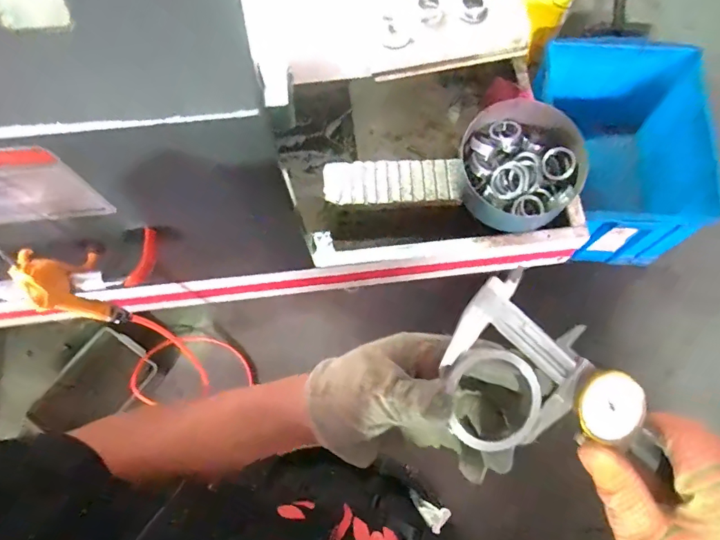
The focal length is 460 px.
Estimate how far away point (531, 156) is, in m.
0.712
